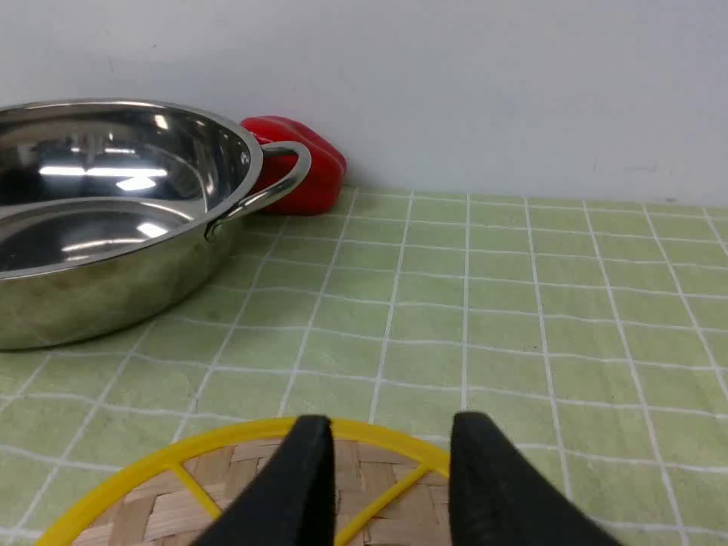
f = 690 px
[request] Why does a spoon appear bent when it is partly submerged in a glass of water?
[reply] Light changes direction as it passes between water and air, which is called refraction.
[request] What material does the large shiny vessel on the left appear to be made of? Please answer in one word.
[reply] Metal
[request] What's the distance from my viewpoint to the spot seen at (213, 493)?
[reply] Roughly 0.270 metres.
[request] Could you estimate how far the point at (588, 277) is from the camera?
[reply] The point at (588, 277) sits about 0.436 metres away.
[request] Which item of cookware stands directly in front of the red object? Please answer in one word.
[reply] Pot
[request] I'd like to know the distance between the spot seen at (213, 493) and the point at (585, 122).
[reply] Approximately 0.375 metres.
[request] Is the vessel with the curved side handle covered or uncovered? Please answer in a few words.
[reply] Uncovered, with its top open
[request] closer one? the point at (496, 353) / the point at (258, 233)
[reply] The point at (496, 353).
